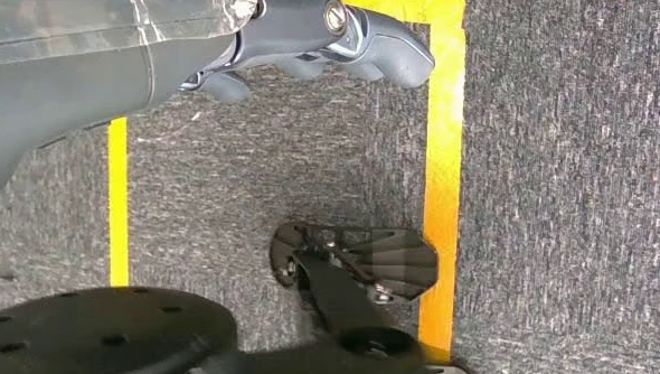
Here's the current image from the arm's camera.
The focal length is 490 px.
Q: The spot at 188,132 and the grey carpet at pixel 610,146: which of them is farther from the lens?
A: the spot at 188,132
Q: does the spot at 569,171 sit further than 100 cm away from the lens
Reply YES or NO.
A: NO
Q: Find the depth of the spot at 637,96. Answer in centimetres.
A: approx. 50.9 cm
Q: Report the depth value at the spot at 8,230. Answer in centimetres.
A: approx. 80.0 cm
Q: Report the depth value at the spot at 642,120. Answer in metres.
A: approx. 0.508 m
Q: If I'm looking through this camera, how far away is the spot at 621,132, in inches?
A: approx. 20.3 in
